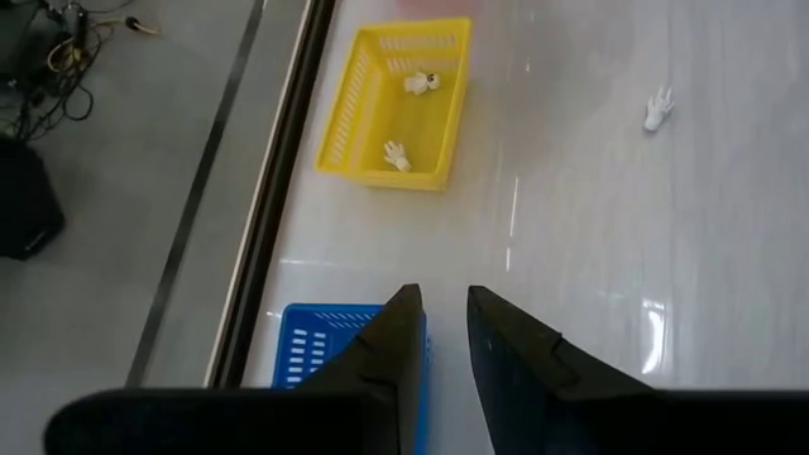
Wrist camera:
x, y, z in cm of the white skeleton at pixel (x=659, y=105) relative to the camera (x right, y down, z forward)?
(19.7, -9.9, 31.8)
